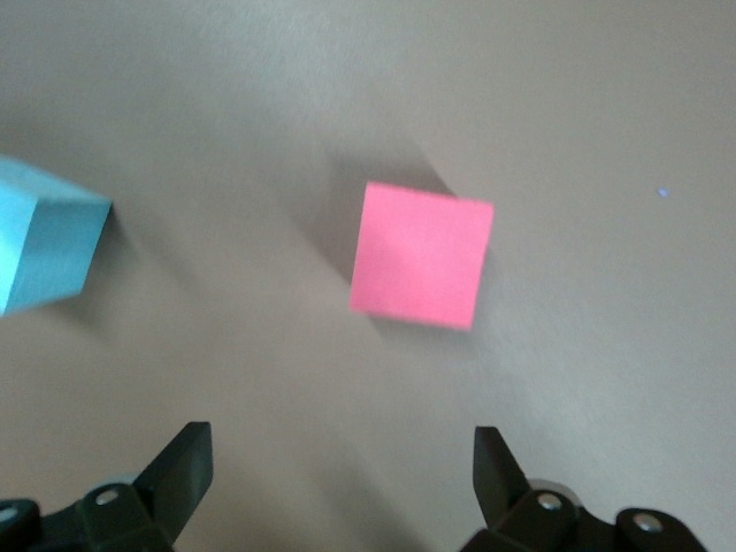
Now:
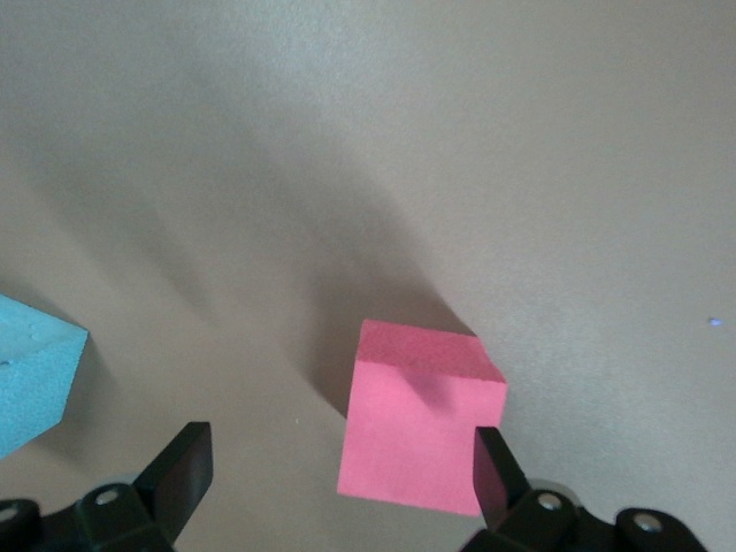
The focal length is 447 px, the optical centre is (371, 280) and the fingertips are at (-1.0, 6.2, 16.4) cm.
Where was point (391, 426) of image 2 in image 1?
[397, 247]
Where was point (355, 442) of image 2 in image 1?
[365, 260]
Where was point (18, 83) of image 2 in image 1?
out of view
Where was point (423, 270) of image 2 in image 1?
[416, 141]
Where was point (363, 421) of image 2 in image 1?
[373, 241]
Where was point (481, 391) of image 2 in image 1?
[473, 215]
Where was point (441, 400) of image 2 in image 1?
[439, 224]
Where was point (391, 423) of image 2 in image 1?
[397, 245]
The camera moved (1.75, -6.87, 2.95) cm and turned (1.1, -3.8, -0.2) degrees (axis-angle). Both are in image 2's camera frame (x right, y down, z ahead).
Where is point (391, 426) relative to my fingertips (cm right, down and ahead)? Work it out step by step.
Match in image 1: (397, 247)
Lens distortion: small
Corrected for the turn = (397, 247) rotated by (-1.1, 3.8, 0.2) degrees = (427, 256)
Parallax in y = 256 - 426 = -170 px
Pixels from centre = 256 - 280 = -24 px
Depth = (focal length * move down - pixels from centre * move ahead) / parallax = (447 * (-6.87) - (-24) * 2.95) / (-170) = (-3070.89 - (-70.8)) / (-170) = -3000.09 / (-170) = 17.6 cm
Right of the camera = (x - centre x) * depth / focal length = (391 - 371) * 17.6 / 447 = 0.8 cm
Down from the camera = (y - centre y) * depth / focal length = (426 - 280) * 17.6 / 447 = 5.7 cm
Offset = (right, down, depth) - fingertips = (0.8, 5.7, 17.6) - (-1.0, 6.2, 16.4) = (1.8, -0.5, 1.2) cm
Between the fingers? maybe
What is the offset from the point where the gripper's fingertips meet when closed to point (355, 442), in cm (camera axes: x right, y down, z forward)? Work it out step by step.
Match in image 1: (365, 260)
Lens distortion: small
Corrected for the turn = (365, 260) rotated by (-1.1, 3.8, 0.2) degrees = (395, 269)
Parallax in y = 269 - 442 = -173 px
Pixels from centre = 269 - 280 = -11 px
Depth = (focal length * move down - pixels from centre * move ahead) / parallax = (447 * (-6.87) - (-11) * 2.95) / (-173) = (-3070.89 - (-32.45)) / (-173) = -3038.44 / (-173) = 17.6 cm
Right of the camera = (x - centre x) * depth / focal length = (355 - 371) * 17.6 / 447 = -0.6 cm
Down from the camera = (y - centre y) * depth / focal length = (442 - 280) * 17.6 / 447 = 6.4 cm
Offset = (right, down, depth) - fingertips = (-0.6, 6.4, 17.6) - (-1.0, 6.2, 16.4) = (0.4, 0.2, 1.2) cm
Between the fingers? maybe
